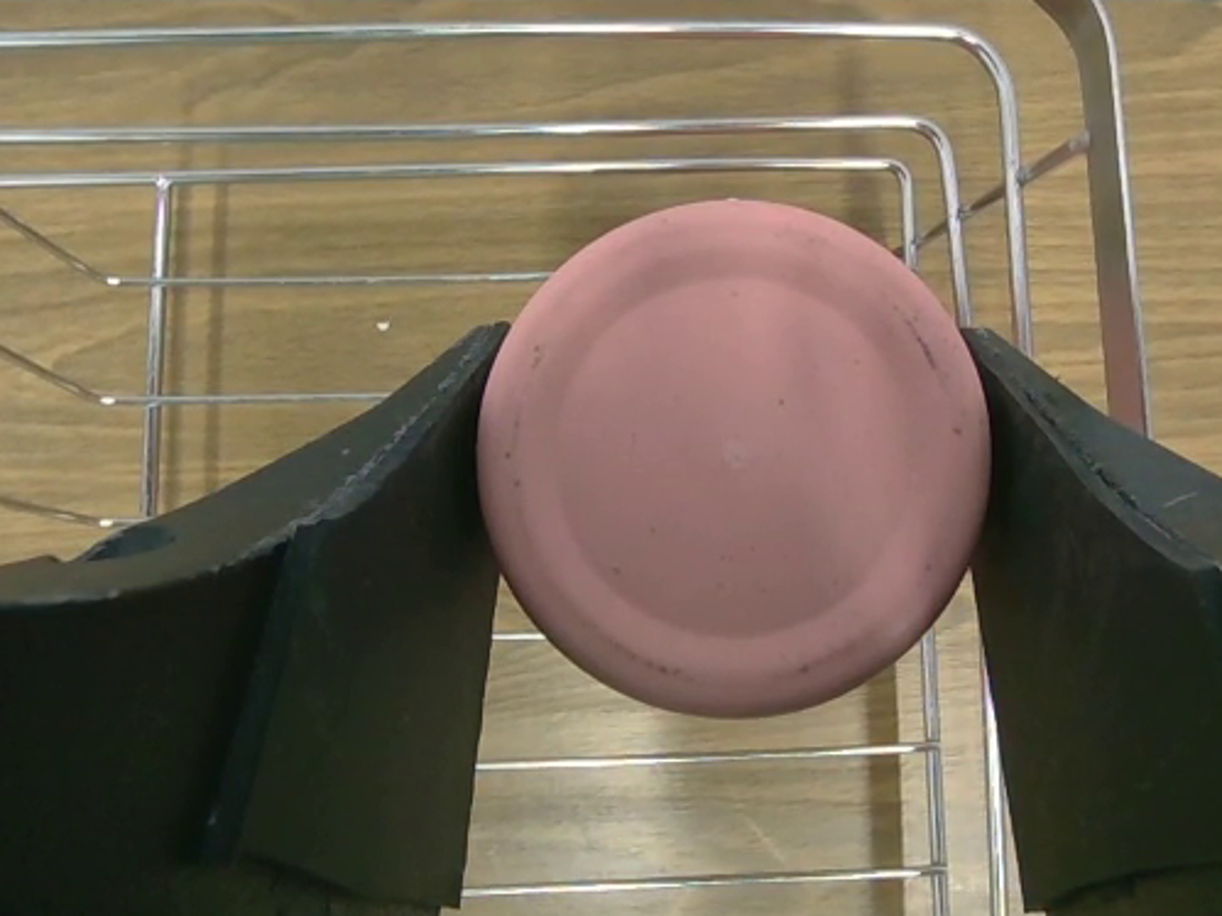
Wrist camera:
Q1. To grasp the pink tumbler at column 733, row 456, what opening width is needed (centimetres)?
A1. 6.0 centimetres

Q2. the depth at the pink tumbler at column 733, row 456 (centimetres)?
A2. 10.9 centimetres

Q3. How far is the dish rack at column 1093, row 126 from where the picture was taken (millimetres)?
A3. 172 millimetres

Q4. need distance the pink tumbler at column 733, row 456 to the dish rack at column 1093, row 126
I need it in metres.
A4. 0.105 metres

